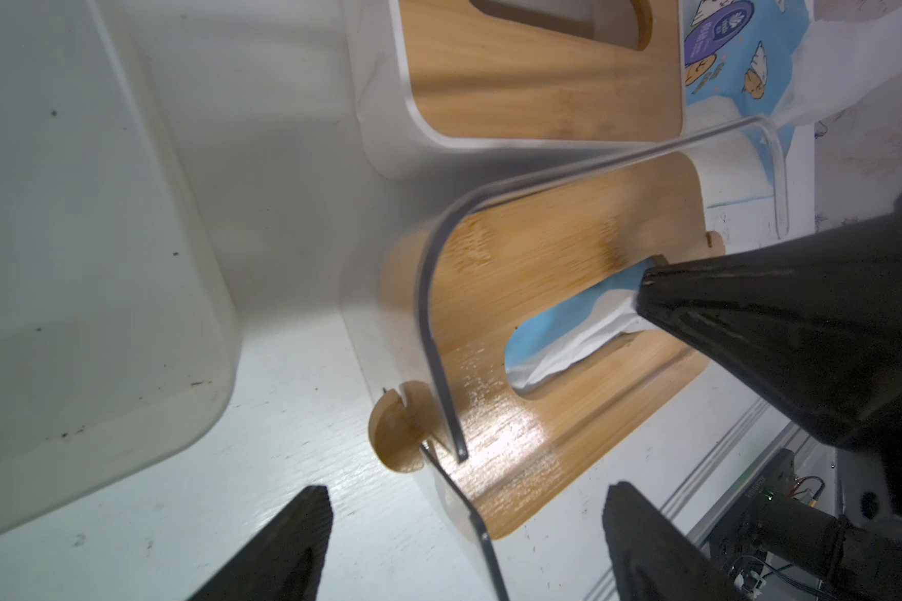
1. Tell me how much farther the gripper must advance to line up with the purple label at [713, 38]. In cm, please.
~24.8 centimetres
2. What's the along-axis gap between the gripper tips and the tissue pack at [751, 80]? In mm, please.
~205 millimetres
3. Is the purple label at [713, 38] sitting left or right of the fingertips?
right
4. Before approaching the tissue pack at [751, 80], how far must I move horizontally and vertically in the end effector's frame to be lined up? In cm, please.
18.7 centimetres right / 10.8 centimetres up
